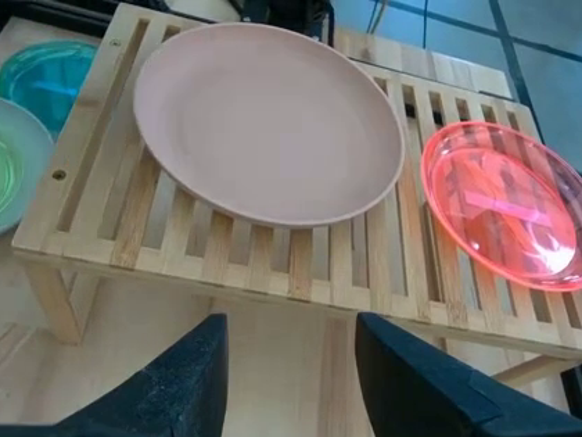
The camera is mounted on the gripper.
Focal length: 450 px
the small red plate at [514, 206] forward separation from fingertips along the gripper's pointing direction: 23.4 cm.
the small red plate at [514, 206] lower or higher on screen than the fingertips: Higher.
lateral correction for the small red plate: Right.
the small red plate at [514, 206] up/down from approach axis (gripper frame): Down: 3.0 cm.
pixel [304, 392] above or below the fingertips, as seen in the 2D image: Below.
